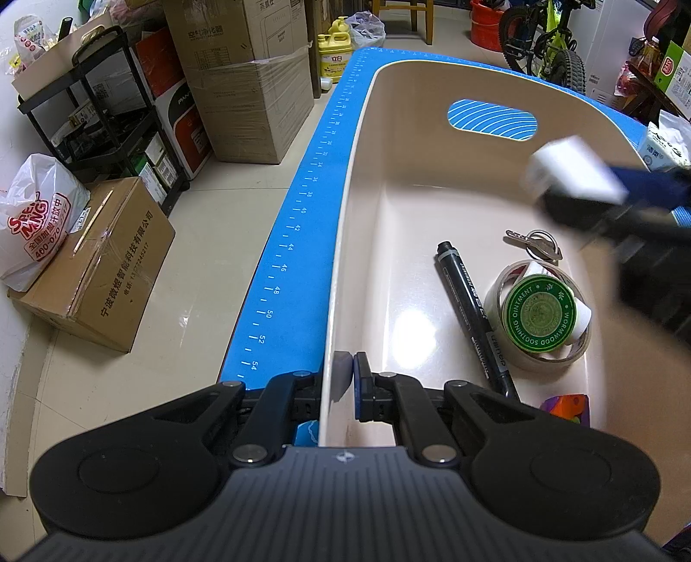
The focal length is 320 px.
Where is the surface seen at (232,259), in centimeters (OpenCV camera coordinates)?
(-30.5, -6.3, 81.4)

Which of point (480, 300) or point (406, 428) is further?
point (480, 300)

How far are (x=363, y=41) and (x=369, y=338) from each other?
1.649m

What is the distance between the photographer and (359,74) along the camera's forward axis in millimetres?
405

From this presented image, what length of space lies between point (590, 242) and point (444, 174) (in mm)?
148

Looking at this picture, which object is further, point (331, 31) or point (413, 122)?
point (331, 31)

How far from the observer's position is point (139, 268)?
706 millimetres

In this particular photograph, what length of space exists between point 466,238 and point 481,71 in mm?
139

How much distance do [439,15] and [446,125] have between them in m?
2.746

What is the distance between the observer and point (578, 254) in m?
0.234

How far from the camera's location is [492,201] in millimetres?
274

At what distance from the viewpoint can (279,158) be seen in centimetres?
96.9

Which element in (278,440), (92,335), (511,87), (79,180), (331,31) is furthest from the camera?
(331,31)

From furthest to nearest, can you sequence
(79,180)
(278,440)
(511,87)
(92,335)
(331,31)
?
(331,31) → (79,180) → (92,335) → (511,87) → (278,440)

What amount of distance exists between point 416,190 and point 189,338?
2.156 feet

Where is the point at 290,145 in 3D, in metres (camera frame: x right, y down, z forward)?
(-0.196, -0.472, 1.028)

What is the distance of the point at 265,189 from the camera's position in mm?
931

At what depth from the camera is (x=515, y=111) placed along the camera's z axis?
1.190 ft

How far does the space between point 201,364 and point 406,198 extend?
62.3cm

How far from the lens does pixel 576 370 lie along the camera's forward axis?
193mm

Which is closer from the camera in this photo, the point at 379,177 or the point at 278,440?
the point at 278,440

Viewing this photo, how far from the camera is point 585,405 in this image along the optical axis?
16.2 cm

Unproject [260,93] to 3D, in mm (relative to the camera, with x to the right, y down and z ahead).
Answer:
(-238, -517, 748)
